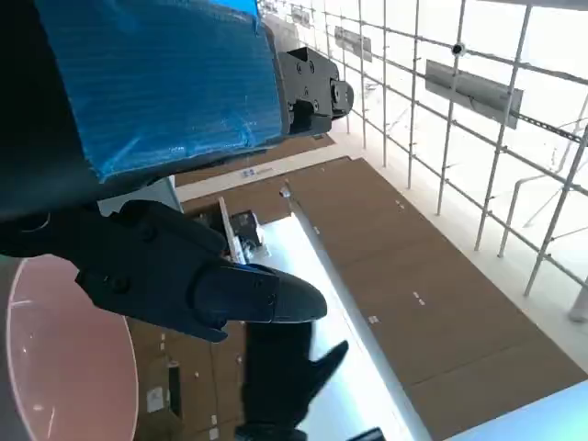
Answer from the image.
1. Which of the surface at (x=192, y=371) and the surface at (x=483, y=65) is the camera farther from?
surface at (x=483, y=65)
2. Depth estimate for the surface at (x=469, y=359), please. Answer in m. Digits only.
2.01
3. is the surface at (x=495, y=391) nearer to camera compared to the surface at (x=560, y=140)
yes
4. The surface at (x=532, y=329) is how far from the camera (m)? Digits only.
2.11
5. does the surface at (x=481, y=322) sit further than 5 metres away from the lens
no
6. How far are the surface at (x=481, y=322) and the surface at (x=495, y=391) from each other (m)? Digits only.
0.43
